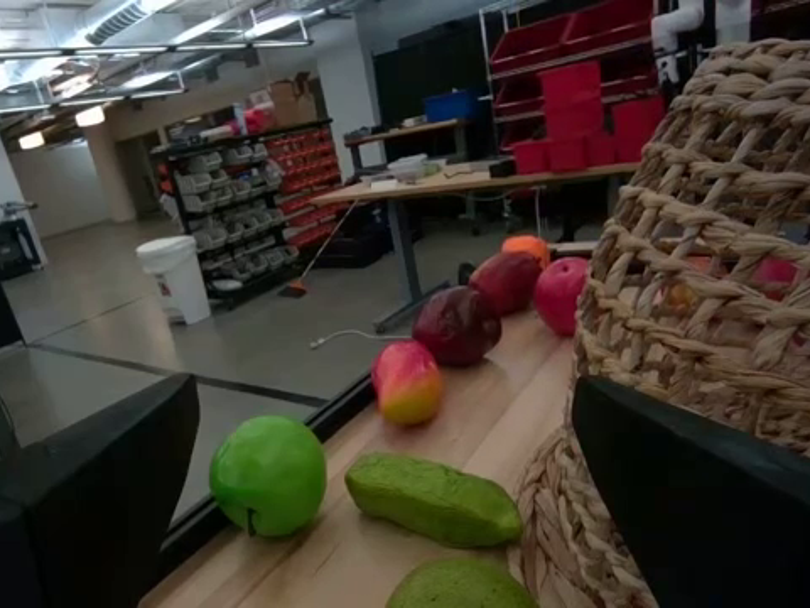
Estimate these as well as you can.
To bring the fruit located at <451, 505> horizontally closer to the green apple located at <267, 470>, is moving it leftward in the image the wrong way? Answer: no
To slide the fruit located at <451, 505> away from the green apple located at <267, 470>, which way do I push it, right or left, from the camera's view? Answer: right
